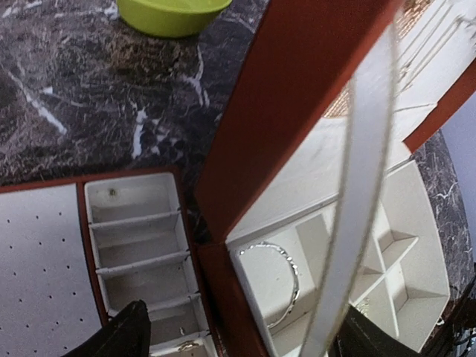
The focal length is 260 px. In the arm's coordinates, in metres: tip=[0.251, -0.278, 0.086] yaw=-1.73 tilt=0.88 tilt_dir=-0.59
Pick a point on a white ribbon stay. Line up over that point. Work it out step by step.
White ribbon stay: at (357, 186)
Where the gripper would land: (198, 301)
Error right in the picture ≈ -0.004 m
Error up in the picture ≈ 0.034 m
Picture right, in the arm's axes = (cos(yaw), sin(yaw)) = (cos(-1.73), sin(-1.73)) = (-0.159, -0.987)
Picture up, in the arm's axes = (-sin(yaw), cos(yaw)) = (0.987, -0.159)
Move = error right × picture right + error up × picture up = -0.004 × (-0.159, -0.987) + 0.034 × (0.987, -0.159) = (0.034, -0.001) m
Target = tip + move = (0.251, -0.278) + (0.034, -0.001) = (0.285, -0.279) m
Length of the move = √(0.034² + (-0.001)²) = 0.034 m
Already lined up (within 0.02 m)? 0.034 ≥ 0.02, so no
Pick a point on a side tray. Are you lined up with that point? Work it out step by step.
Side tray: at (134, 245)
Where the gripper would land: (198, 301)
Error right in the picture ≈ -0.037 m
Error up in the picture ≈ 0.033 m
Picture right, in the arm's axes = (cos(yaw), sin(yaw)) = (cos(-1.73), sin(-1.73)) = (-0.159, -0.987)
Picture up, in the arm's axes = (-sin(yaw), cos(yaw)) = (0.987, -0.159)
Move = error right × picture right + error up × picture up = -0.037 × (-0.159, -0.987) + 0.033 × (0.987, -0.159) = (0.038, 0.031) m
Target = tip + move = (0.251, -0.278) + (0.038, 0.031) = (0.289, -0.247) m
Length of the move = √(0.038² + 0.031²) = 0.049 m
Lined up (within 0.02 m)? 0.049 ≥ 0.02, so no
